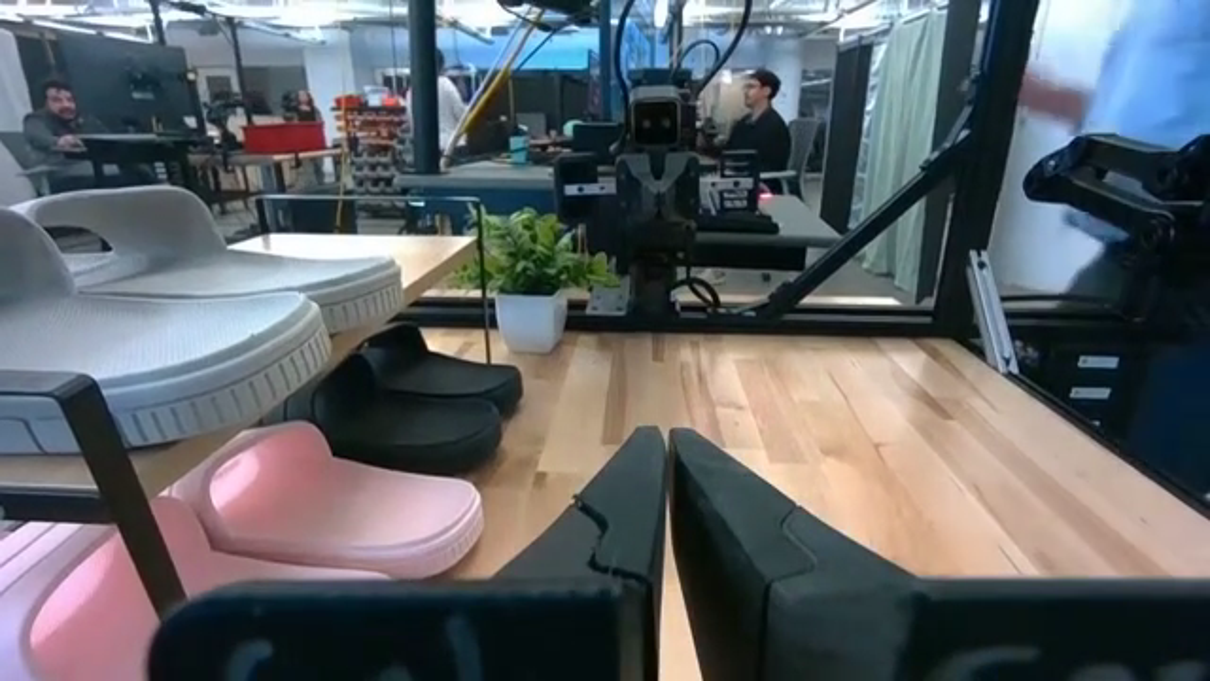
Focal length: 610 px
Q1. Facing the same way as the lens, would the black slide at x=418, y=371 be off to your right or left?
A1. Left.

Q2. If I push the black slide from its right side, will it move away from the centre or toward the centre of the photo?
A2. Away from the centre.

